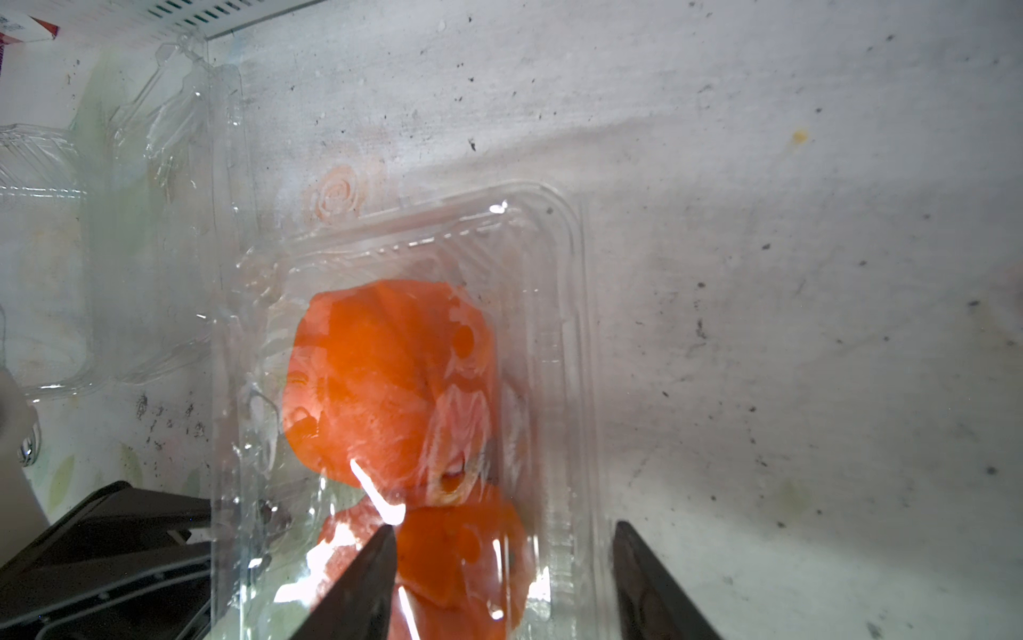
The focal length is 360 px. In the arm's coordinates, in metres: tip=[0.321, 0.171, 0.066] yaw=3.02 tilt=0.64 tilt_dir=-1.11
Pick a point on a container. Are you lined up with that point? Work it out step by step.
Container: pixel (541, 458)
Going straight down, the gripper lands at: (559, 471)
Gap right in the image ≈ -0.008 m
Gap up in the image ≈ 0.004 m
Image right, in the arm's axes = (cos(yaw), sin(yaw)) = (cos(3.02), sin(3.02)) = (-0.993, 0.121)
Image up, in the arm's axes = (-sin(yaw), cos(yaw)) = (-0.121, -0.993)
Move = gap right · image right + gap up · image up = -0.008 · (-0.993, 0.121) + 0.004 · (-0.121, -0.993) = (0.007, -0.005) m
New position = tip + move = (0.321, 0.171) + (0.007, -0.005) = (0.328, 0.166) m
Length of the move = √(0.007² + (-0.005)²) = 0.009 m
Lined up (within 0.02 m)? 0.009 < 0.02, so yes
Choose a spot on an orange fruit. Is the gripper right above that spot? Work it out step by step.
Orange fruit: pixel (392, 367)
Going straight down, the gripper lands at: (559, 471)
Gap right in the image ≈ -0.039 m
Gap up in the image ≈ 0.042 m
Image right, in the arm's axes = (cos(yaw), sin(yaw)) = (cos(3.02), sin(3.02)) = (-0.993, 0.121)
Image up, in the arm's axes = (-sin(yaw), cos(yaw)) = (-0.121, -0.993)
Move = gap right · image right + gap up · image up = -0.039 · (-0.993, 0.121) + 0.042 · (-0.121, -0.993) = (0.034, -0.046) m
New position = tip + move = (0.321, 0.171) + (0.034, -0.046) = (0.355, 0.125) m
Length of the move = √(0.034² + (-0.046)²) = 0.057 m
Lined up (within 0.02 m)? 0.057 ≥ 0.02, so no
